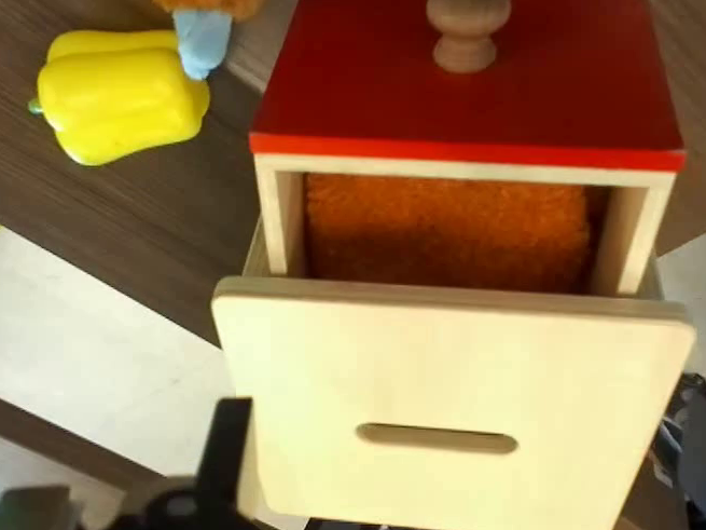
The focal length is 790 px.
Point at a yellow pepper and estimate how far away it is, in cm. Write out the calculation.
Pixel: (121, 104)
Opposite edges: (99, 31), (134, 151)
Size in the image = sqrt((134 - 99)^2 + (151 - 31)^2) = 125 px
Actual size: about 4.6 cm
Distance = focal length * actual size / size in the image = 790 * 4.6 / 125 = 29.1 cm
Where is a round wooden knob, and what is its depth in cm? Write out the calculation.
Pixel: (471, 3)
Opposite edges: (434, 26), (501, 26)
Size in the image = 501 - 434 = 67 px
Actual size: about 2.0 cm
Distance = focal length * actual size / size in the image = 790 * 2.0 / 67 = 23.6 cm
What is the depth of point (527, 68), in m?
0.235
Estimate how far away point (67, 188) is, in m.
0.386
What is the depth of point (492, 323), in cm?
24.0
